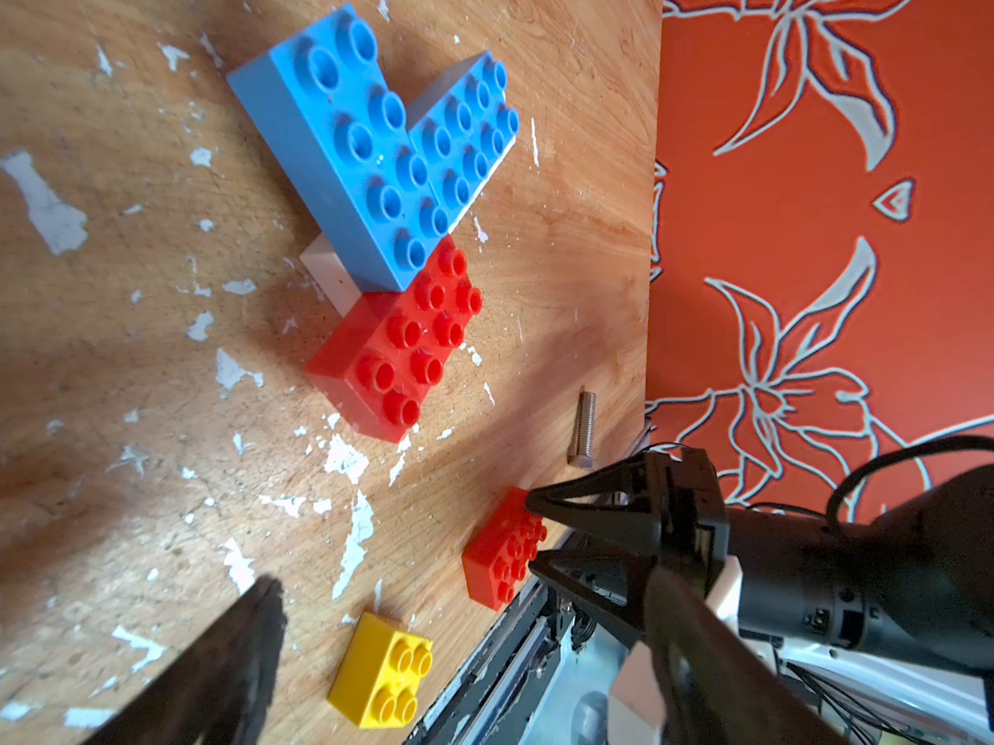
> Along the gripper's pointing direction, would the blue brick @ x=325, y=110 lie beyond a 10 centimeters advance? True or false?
False
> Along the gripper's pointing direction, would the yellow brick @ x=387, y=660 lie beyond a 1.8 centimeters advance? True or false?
True
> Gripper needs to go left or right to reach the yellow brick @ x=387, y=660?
Left
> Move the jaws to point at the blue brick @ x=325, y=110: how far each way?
3.0 centimeters left and 9.3 centimeters up
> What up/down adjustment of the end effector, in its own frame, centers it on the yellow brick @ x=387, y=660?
8.4 centimeters down
